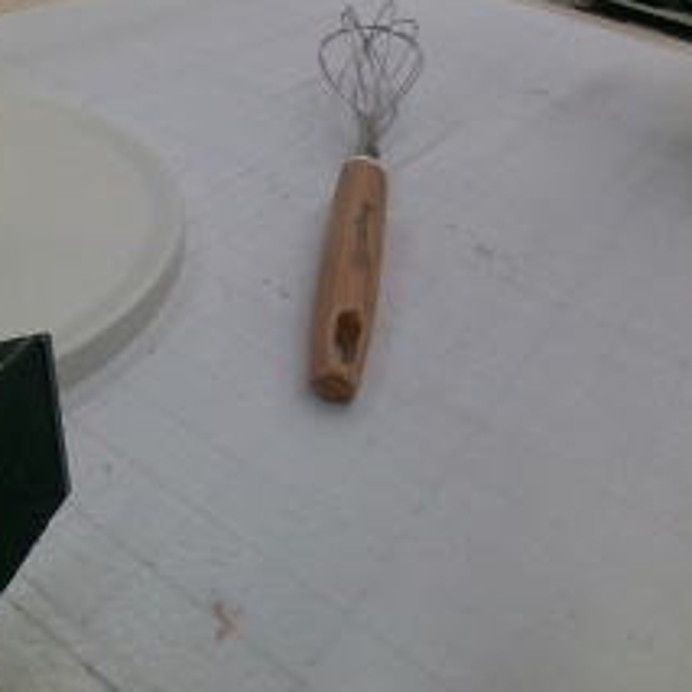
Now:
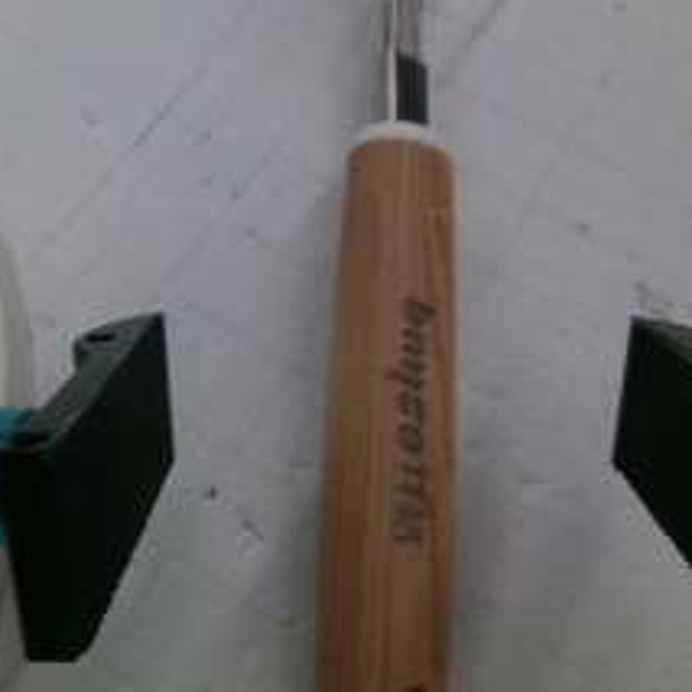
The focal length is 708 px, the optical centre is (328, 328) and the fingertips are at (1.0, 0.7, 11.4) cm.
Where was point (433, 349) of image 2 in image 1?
[373, 219]
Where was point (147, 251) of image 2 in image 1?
[243, 208]
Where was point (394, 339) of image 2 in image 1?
[356, 215]
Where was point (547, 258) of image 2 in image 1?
[433, 233]
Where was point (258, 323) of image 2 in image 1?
[293, 235]
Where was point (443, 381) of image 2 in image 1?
[376, 232]
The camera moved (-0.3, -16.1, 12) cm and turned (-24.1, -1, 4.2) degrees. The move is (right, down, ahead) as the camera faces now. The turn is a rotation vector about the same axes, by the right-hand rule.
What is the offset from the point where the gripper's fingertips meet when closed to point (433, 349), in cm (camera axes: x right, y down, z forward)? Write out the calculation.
Match in image 1: (373, 219)
Lens distortion: small
With the camera's turn undone = (373, 219) rotated by (24.1, 1, -4.2) degrees = (373, -134)
Shift in y = -134 − 349 = -483 px
Pixels from centre = -134 − 328 = -462 px
Depth = (focal length × move down − pixels from centre × move ahead) ÷ shift = (708 × (-16.1) − (-462) × 12) ÷ (-483) = (-11398.8 − (-5544)) ÷ (-483) = -5854.8 ÷ (-483) = 12.1 cm
Right of the camera = (x − centre x) × depth ÷ focal length = (433 − 328) × 12.1 ÷ 708 = 1.8 cm
Down from the camera = (y − centre y) × depth ÷ focal length = (349 − 328) × 12.1 ÷ 708 = 0.4 cm
From the fingertips = (right, down, depth) − fingertips = (1.8, 0.4, 12.1) − (1.0, 0.7, 11.4) = (0.8, -0.3, 0.7) cm
Between the fingers? maybe
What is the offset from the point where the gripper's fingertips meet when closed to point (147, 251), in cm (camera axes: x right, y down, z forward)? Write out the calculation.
Match in image 1: (243, 208)
Lens distortion: small
With the camera's turn undone = (243, 208) rotated by (24.1, 1, -4.2) degrees = (219, -135)
Shift in y = -135 − 251 = -386 px
Pixels from centre = -135 − 328 = -463 px
Depth = (focal length × move down − pixels from centre × move ahead) ÷ shift = (708 × (-16.1) − (-463) × 12) ÷ (-386) = (-11398.8 − (-5556)) ÷ (-386) = -5842.8 ÷ (-386) = 15.1 cm
Right of the camera = (x − centre x) × depth ÷ focal length = (147 − 328) × 15.1 ÷ 708 = -3.9 cm
Down from the camera = (y − centre y) × depth ÷ focal length = (251 − 328) × 15.1 ÷ 708 = -1.6 cm
From the fingertips = (right, down, depth) − fingertips = (-3.9, -1.6, 15.1) − (1.0, 0.7, 11.4) = (-4.9, -2.3, 3.7) cm
Between the fingers? no
